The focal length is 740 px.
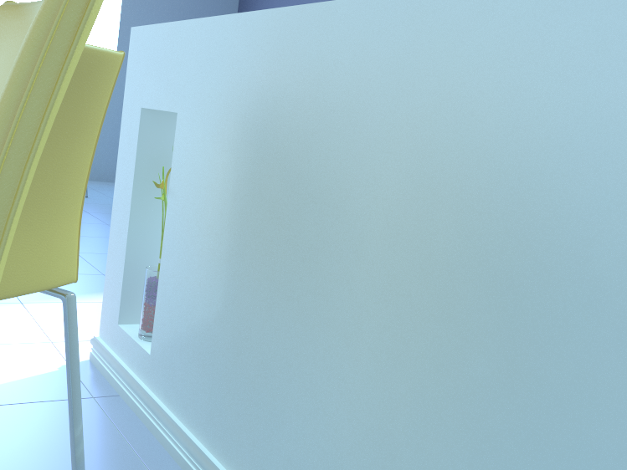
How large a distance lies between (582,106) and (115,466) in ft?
3.36

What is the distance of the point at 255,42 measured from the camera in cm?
119

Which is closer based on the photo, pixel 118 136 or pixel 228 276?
pixel 228 276

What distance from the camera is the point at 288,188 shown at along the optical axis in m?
1.09

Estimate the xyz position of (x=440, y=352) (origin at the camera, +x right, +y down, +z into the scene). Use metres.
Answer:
(0.14, 0.13, 0.79)

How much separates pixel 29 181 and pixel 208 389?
0.90 metres

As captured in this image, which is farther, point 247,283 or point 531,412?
point 247,283

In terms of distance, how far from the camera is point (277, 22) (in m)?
1.14

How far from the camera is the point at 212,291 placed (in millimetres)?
1291

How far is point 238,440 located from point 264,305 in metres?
0.23

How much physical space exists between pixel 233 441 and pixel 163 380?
1.03 feet

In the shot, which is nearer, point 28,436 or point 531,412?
point 531,412

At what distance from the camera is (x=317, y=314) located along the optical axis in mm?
1004

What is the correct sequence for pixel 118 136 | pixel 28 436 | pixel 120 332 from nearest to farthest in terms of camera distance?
pixel 28 436 → pixel 120 332 → pixel 118 136

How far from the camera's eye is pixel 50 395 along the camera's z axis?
1.59 meters

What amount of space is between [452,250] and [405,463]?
251mm

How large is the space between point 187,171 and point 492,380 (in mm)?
836

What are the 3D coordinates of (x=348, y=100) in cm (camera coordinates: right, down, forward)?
(5, -17, 96)

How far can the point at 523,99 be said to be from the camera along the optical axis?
27.9 inches

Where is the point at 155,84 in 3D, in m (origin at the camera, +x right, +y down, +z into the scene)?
(-0.33, -0.32, 1.57)

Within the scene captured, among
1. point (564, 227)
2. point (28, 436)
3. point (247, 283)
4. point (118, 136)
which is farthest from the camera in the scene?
point (118, 136)

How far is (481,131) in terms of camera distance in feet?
2.48

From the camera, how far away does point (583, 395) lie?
25.1 inches
